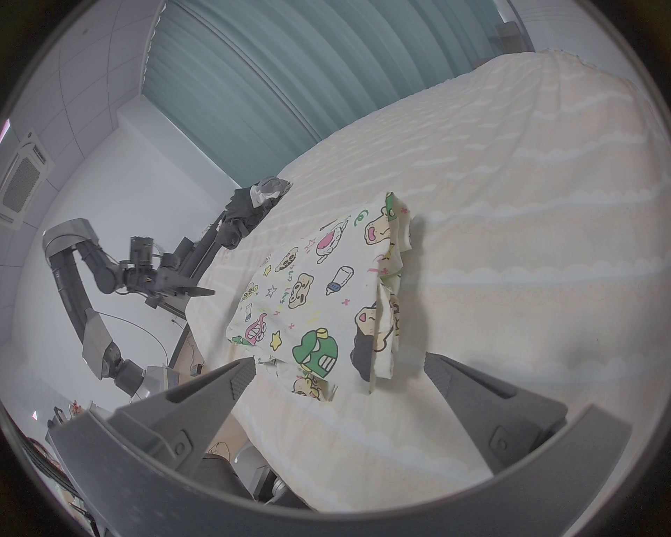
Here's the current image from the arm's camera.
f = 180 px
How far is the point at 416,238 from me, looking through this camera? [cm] 19.9 centimeters
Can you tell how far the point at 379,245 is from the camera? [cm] 16.7 centimeters
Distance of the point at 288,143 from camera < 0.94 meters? no
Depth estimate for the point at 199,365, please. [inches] 54.2 inches
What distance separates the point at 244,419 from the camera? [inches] 7.9 inches
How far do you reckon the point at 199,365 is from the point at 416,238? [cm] 207.9 centimeters
